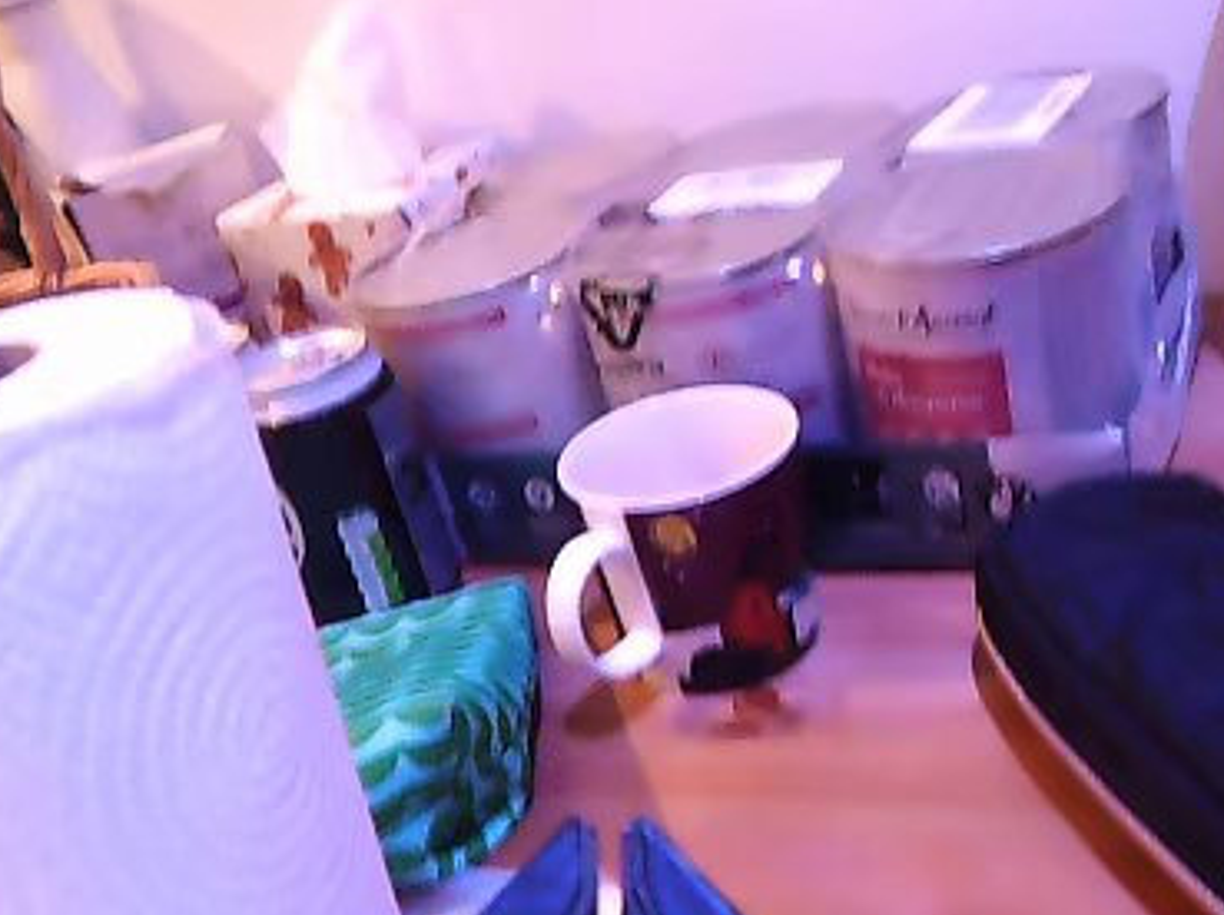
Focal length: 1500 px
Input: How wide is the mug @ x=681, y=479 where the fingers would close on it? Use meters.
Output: Close to 0.080 m.
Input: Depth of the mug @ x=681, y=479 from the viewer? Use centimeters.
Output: 49.6 cm, roughly.
